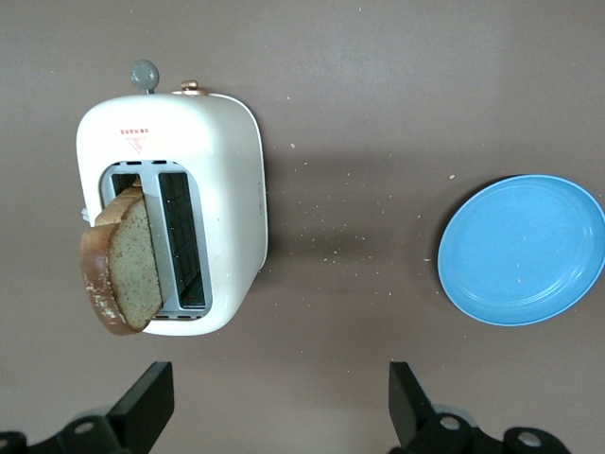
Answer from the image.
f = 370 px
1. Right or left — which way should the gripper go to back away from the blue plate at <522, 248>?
left
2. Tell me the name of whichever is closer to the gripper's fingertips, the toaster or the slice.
slice
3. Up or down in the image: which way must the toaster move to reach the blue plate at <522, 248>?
down
